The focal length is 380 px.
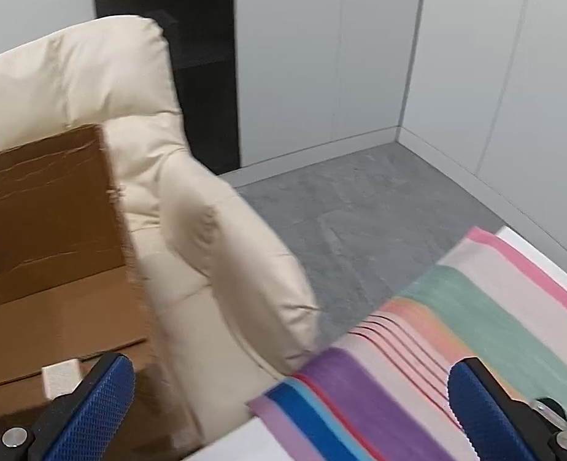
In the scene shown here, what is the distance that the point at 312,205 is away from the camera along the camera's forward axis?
50.07 inches

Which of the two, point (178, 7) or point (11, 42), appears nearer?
point (11, 42)

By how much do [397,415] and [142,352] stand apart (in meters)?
0.286

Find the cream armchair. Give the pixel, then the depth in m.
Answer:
(54, 96), 0.480 m

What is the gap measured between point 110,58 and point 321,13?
2.637 ft

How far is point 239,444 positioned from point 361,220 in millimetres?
998

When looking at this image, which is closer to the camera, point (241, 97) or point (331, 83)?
point (241, 97)

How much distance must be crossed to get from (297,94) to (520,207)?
877 mm

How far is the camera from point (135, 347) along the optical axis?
40.3 centimetres

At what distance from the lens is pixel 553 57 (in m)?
0.833

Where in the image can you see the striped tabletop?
(441, 415)

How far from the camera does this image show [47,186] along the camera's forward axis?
37.4 cm

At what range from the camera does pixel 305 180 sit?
1377 millimetres

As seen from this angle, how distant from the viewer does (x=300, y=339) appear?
359mm

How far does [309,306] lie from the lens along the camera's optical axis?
354mm

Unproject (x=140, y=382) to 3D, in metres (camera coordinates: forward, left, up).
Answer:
(0.178, 0.076, -0.079)

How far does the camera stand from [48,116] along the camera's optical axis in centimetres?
48.2

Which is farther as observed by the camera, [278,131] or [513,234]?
[278,131]

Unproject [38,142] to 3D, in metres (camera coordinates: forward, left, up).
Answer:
(0.337, 0.263, 0.097)
